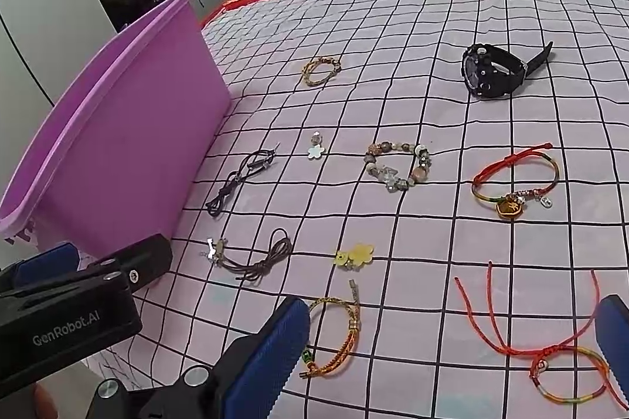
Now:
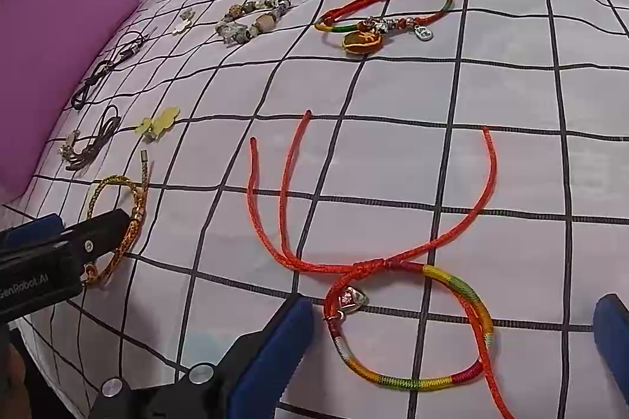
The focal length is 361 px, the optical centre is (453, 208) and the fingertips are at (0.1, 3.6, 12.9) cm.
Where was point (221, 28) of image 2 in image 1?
[375, 170]
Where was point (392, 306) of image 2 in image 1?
[560, 366]
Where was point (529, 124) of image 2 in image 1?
[612, 264]
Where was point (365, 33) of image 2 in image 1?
[511, 203]
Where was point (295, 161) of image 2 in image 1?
[491, 294]
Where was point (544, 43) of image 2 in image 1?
[616, 207]
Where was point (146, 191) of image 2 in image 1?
[358, 308]
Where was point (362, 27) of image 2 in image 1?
[508, 199]
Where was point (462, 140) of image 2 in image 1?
[581, 277]
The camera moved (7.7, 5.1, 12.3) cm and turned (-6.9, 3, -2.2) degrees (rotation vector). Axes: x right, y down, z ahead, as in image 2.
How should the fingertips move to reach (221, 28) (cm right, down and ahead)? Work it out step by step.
Match in image 1: (375, 170)
Lens distortion: too large to triangulate
Estimated depth ≈ 19.4 cm
Right of the camera ≈ -16.5 cm
Down from the camera ≈ -12.9 cm
From the fingertips = (right, down, depth) − fingertips = (-16.5, -12.9, 19.4) − (0.1, 3.6, 12.9) = (-16.6, -16.5, 6.5) cm
Would the fingertips close on that exact spot? no
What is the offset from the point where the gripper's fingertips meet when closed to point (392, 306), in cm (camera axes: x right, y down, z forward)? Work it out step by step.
Match in image 1: (560, 366)
Lens distortion: too large to triangulate
Estimated depth ≈ 11.0 cm
Right of the camera = (x − centre x) × depth ÷ focal length = (392 − 453) × 11.0 ÷ 361 = -1.9 cm
Down from the camera = (y − centre y) × depth ÷ focal length = (306 − 208) × 11.0 ÷ 361 = 3.0 cm
From the fingertips = (right, down, depth) − fingertips = (-1.9, 3.0, 11.0) − (0.1, 3.6, 12.9) = (-2.0, -0.6, -1.9) cm
Would the fingertips close on that exact spot? maybe
